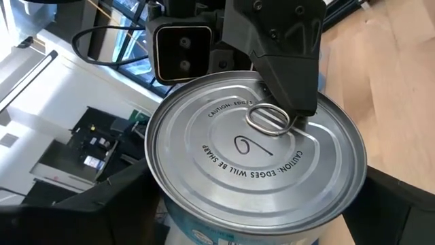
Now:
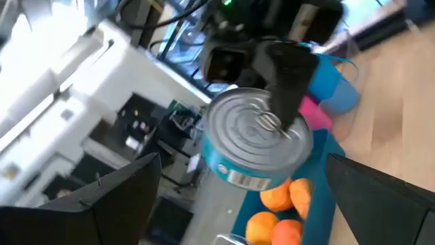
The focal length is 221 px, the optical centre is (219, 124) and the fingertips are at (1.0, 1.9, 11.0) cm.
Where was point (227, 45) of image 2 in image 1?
[178, 21]
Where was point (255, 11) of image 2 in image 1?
out of view
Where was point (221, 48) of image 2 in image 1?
[171, 25]
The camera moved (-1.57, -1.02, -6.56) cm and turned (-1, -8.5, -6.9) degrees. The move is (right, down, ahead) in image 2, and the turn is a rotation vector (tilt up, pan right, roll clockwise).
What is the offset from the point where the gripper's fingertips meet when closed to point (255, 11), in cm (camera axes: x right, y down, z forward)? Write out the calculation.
Match in image 1: out of view, so can't triangulate
Estimated depth ≈ 20.8 cm
Right of the camera = (x - centre x) * depth / focal length = (255 - 219) * 20.8 / 221 = 3.4 cm
Down from the camera = (y - centre y) * depth / focal length = (11 - 124) * 20.8 / 221 = -10.6 cm
From the fingertips = (right, down, depth) - fingertips = (3.4, -10.6, 20.8) - (1.0, 1.9, 11.0) = (2.4, -12.5, 9.8) cm
If I closed now, would that point be between the fingertips? no
